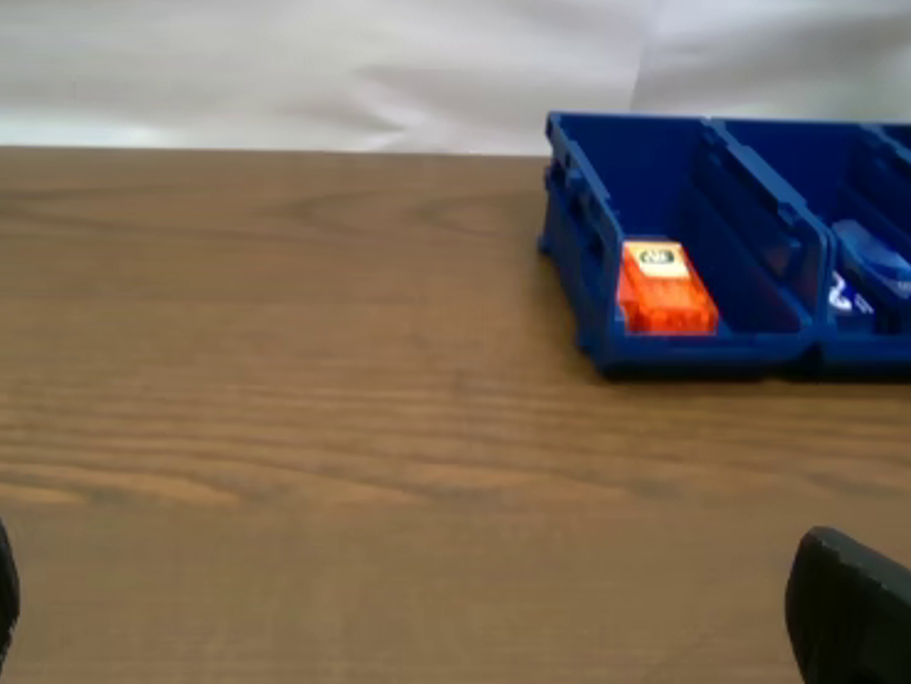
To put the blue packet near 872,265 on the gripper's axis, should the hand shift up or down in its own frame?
down
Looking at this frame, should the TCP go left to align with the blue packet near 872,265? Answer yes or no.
no
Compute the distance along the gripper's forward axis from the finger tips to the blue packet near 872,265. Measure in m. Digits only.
0.326
